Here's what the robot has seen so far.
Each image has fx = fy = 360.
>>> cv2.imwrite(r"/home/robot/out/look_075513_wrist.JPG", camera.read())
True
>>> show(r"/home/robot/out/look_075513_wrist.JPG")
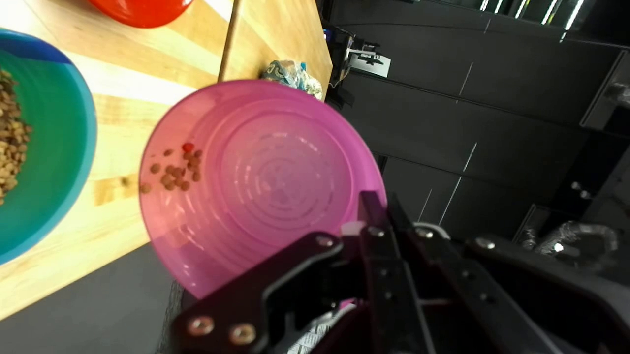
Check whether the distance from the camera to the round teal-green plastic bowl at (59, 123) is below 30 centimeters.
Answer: yes
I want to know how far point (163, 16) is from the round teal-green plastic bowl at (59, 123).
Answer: about 15.0 centimeters
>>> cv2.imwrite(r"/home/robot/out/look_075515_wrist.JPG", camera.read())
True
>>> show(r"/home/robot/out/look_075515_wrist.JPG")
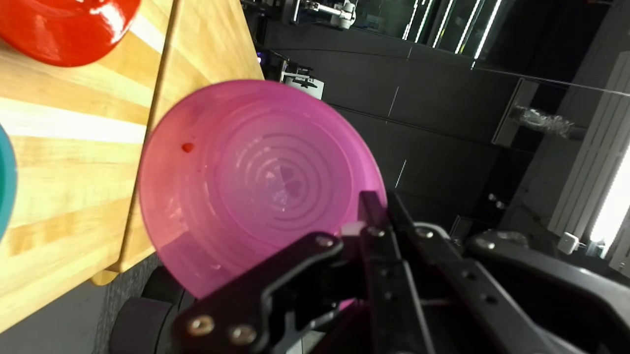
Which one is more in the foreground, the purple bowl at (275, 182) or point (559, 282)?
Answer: point (559, 282)
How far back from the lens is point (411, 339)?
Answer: about 7.1 centimeters
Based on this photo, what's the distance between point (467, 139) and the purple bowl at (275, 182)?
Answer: about 577.9 centimeters
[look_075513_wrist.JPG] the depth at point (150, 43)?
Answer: about 34.6 centimeters
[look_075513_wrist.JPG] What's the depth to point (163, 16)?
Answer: about 32.1 centimeters
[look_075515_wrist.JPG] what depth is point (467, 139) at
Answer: about 544.7 centimeters
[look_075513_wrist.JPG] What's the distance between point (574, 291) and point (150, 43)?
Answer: about 37.2 centimeters
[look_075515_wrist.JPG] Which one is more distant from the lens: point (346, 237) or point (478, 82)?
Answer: point (478, 82)
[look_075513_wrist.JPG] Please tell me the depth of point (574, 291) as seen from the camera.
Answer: about 9.7 centimeters
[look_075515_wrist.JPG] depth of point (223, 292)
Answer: about 9.4 centimeters
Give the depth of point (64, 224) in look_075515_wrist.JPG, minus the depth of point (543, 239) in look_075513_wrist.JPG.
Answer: -499.5 centimeters
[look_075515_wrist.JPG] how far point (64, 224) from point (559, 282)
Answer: about 41.5 centimeters
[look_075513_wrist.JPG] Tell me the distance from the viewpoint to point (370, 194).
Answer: about 16.1 centimeters
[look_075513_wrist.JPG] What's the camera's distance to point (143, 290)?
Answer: about 47.0 centimeters
